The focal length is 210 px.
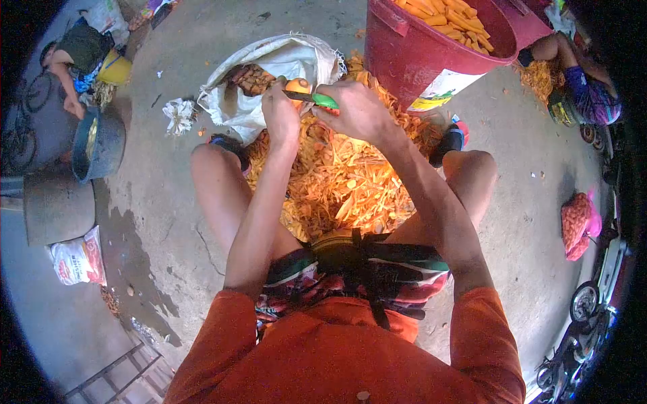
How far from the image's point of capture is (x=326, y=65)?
45.5 cm

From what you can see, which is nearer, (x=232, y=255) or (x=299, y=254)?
(x=232, y=255)

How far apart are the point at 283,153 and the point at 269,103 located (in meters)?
0.084

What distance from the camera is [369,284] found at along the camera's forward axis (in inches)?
16.16

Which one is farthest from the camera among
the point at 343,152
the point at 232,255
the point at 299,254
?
the point at 343,152

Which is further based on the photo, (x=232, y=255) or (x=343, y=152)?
(x=343, y=152)

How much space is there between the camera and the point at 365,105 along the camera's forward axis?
0.288 meters

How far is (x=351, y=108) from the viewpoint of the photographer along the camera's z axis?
29.0cm

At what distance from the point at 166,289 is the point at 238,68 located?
1.271 metres

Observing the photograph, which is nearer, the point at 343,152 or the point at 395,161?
the point at 395,161

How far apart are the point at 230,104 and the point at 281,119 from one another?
0.632m

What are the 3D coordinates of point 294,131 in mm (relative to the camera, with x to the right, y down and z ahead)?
(-32, -105, 295)

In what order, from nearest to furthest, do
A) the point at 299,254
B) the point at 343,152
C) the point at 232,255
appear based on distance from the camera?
the point at 232,255
the point at 299,254
the point at 343,152

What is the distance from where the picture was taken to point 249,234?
30.5 centimetres

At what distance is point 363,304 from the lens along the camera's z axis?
38.1cm

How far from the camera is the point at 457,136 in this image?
712 millimetres

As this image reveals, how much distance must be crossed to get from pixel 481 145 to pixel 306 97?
898 mm

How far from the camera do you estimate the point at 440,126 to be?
74.8cm

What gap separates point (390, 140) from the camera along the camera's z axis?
0.976ft

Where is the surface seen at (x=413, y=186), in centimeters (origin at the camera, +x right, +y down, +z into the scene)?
(15.4, -2.6, 30.5)

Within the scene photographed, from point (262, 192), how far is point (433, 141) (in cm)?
76.8

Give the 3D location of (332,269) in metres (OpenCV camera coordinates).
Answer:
(0.038, 0.150, 0.452)

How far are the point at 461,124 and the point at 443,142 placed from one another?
152 millimetres
